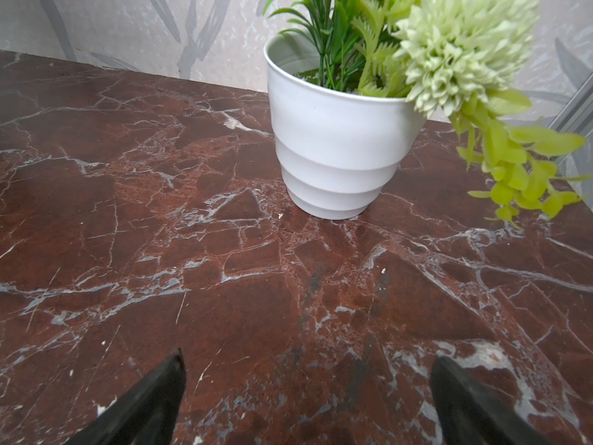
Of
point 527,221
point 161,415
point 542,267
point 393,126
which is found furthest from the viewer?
point 527,221

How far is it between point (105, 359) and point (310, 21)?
24.3 cm

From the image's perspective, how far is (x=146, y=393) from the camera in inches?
2.93

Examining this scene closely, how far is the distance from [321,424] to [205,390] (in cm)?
6.8

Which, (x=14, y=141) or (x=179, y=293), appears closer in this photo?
(x=179, y=293)

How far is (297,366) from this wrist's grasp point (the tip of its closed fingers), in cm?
7.1

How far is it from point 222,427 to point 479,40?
8.40 inches

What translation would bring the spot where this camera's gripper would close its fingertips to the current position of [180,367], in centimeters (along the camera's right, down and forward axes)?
(-4.4, -0.2, -0.2)

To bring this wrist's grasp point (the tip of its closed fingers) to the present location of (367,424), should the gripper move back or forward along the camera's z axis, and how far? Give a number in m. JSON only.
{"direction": "forward", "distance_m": 0.046}

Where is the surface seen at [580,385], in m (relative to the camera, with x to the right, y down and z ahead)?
(0.188, 0.101, 0.158)

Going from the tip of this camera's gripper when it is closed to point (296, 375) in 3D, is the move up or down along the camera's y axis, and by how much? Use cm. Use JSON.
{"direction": "down", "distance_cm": 3.7}

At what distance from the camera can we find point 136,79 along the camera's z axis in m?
0.393

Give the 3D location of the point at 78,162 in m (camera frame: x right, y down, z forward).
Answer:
(-0.222, -0.058, 0.264)

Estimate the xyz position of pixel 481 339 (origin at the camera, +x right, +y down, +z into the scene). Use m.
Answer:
(0.133, 0.078, 0.173)

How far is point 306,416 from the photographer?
0.462 feet

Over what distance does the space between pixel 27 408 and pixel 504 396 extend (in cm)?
27.4

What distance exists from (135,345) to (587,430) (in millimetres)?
279

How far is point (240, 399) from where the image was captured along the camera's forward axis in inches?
5.66

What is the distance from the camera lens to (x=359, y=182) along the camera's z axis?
0.620 feet

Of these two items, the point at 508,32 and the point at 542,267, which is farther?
the point at 542,267

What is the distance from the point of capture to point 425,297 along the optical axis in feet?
0.628

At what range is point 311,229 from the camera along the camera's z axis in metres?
0.228

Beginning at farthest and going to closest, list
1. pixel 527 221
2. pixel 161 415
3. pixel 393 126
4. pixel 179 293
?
pixel 527 221 → pixel 179 293 → pixel 393 126 → pixel 161 415

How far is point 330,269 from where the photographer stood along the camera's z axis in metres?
0.202

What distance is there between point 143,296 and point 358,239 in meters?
0.173

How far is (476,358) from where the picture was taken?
16.5cm

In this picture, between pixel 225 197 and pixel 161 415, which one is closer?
pixel 161 415
